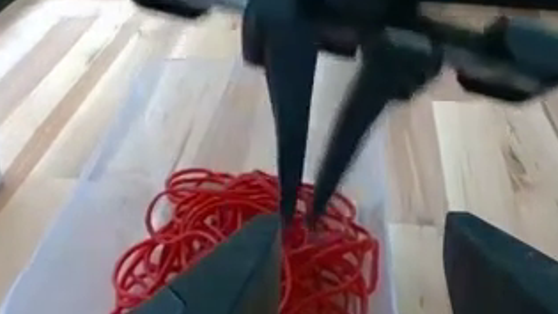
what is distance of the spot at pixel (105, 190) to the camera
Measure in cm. 36.4 cm.
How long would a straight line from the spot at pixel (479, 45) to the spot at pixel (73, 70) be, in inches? 14.2 in.
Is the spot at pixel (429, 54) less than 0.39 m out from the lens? Yes.
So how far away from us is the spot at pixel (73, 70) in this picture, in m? 0.482 m.
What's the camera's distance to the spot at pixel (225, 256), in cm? 8.4 cm.
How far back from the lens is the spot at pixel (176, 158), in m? 0.389 m.
